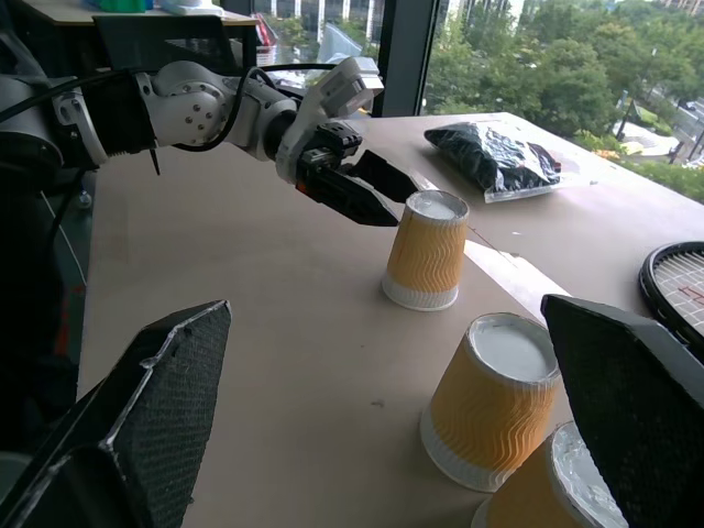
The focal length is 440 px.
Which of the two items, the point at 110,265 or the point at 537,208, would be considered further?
the point at 537,208

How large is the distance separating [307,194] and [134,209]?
7.82 inches

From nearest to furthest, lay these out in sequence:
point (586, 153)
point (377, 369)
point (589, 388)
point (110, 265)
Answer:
point (589, 388), point (377, 369), point (110, 265), point (586, 153)

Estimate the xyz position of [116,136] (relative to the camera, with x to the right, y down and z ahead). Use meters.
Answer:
(-0.187, -0.103, 0.351)

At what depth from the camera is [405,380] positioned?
1.027 ft

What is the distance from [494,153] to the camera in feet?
1.900

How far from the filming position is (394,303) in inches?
14.92

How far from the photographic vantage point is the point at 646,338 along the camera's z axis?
6.9cm

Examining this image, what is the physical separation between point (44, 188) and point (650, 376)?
39.2cm

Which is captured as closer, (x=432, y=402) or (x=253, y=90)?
(x=432, y=402)

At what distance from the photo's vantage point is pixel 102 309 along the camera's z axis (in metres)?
0.335

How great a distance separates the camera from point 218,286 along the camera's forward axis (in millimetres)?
368

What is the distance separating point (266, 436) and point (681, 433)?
0.788ft

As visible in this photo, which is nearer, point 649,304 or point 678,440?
point 678,440

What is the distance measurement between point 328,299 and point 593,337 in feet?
0.978

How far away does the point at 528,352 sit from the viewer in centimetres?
21.9

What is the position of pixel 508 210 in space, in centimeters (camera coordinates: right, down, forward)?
(20.5, -6.6, 54.6)

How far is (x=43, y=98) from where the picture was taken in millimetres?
311

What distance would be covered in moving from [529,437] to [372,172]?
255 mm

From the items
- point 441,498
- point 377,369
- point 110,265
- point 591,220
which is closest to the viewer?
point 441,498

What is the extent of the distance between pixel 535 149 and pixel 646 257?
0.761 ft

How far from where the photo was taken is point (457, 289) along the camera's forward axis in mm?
378

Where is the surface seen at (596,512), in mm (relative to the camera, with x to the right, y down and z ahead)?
(93, 92, 158)
